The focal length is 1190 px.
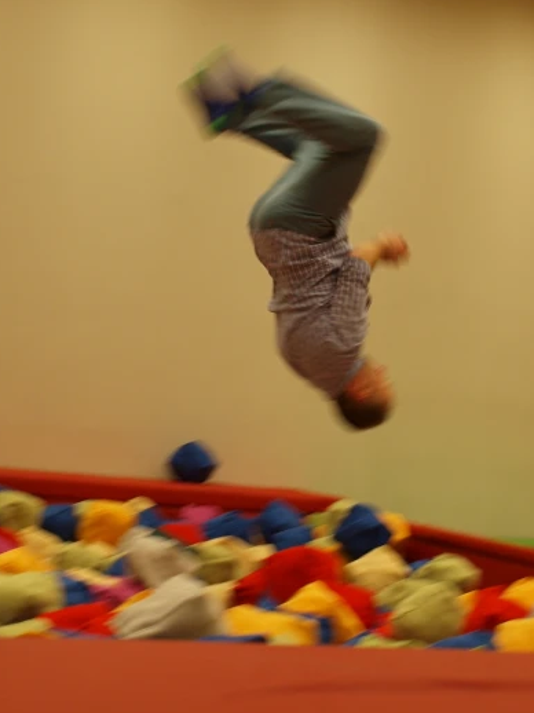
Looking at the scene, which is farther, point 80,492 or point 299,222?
point 80,492

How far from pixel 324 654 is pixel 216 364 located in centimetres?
347

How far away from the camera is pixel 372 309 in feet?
17.8

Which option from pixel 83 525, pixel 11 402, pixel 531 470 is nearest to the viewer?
pixel 83 525

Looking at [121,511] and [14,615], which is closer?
[14,615]

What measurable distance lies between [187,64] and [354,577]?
8.28 feet

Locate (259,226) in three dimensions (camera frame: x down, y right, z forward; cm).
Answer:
(-34, -2, 307)

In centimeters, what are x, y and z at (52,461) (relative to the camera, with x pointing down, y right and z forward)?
(43, -88, 493)

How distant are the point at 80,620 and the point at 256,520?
1.51m

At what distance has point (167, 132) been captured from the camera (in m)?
5.10

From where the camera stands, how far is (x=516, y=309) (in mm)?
5780

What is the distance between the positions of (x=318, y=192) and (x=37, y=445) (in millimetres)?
2361

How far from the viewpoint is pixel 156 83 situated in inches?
200

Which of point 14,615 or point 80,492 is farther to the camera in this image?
point 80,492

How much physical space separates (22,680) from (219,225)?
386cm

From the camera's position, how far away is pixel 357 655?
5.81ft

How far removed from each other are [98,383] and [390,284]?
1.44 metres

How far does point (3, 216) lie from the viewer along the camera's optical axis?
4.85 meters

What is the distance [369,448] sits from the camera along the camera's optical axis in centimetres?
547

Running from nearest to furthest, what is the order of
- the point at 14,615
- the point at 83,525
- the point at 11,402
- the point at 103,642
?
the point at 103,642 < the point at 14,615 < the point at 83,525 < the point at 11,402

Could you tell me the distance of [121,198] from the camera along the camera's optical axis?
502cm

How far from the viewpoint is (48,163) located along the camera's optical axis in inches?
194

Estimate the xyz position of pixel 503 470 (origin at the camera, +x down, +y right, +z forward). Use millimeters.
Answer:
(539, 1123, 5696)
